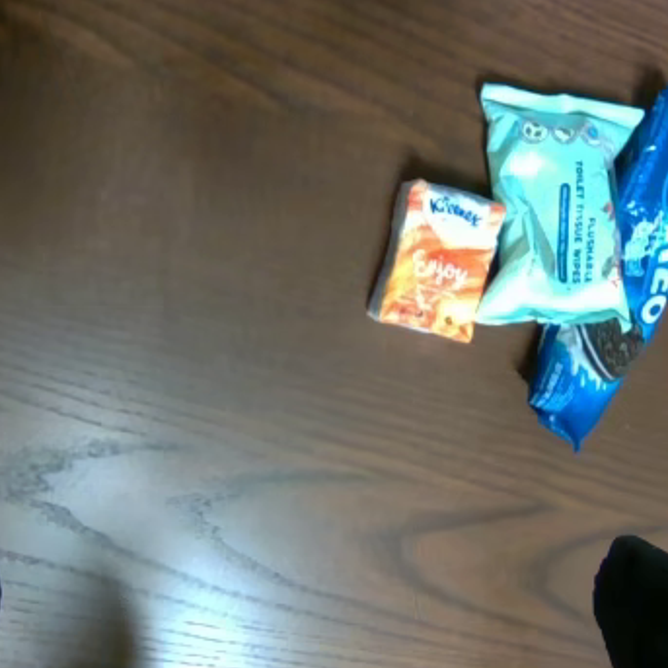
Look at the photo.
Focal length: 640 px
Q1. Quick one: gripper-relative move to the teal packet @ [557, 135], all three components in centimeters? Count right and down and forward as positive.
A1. [13.0, -3.0, 25.4]

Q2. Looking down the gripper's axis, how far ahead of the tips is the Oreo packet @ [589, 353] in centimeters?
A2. 22.8

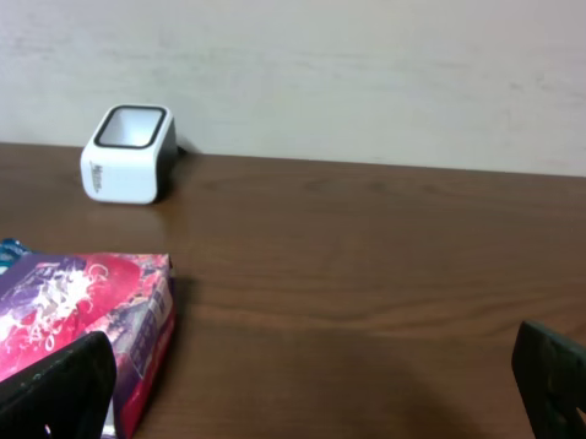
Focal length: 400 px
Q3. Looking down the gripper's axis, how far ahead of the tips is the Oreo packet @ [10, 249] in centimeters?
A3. 22.2

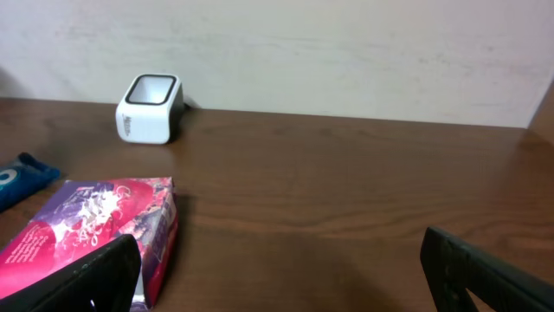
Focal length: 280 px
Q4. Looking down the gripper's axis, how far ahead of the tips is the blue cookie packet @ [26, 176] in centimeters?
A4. 23.0

